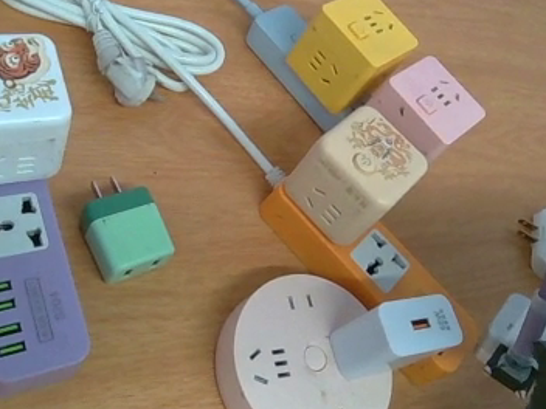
Query: To pick up the plug seen at (x=354, y=41), how wide is it across in cm?
Result: About 8.0 centimeters.
Query: To grasp the green adapter seen at (x=123, y=226), what opening width is needed in cm?
Result: About 4.5 centimeters.
Query: How far off is the white adapter seen at (x=3, y=90) from the green adapter seen at (x=123, y=226) in cm?
Result: About 10.2 centimeters.
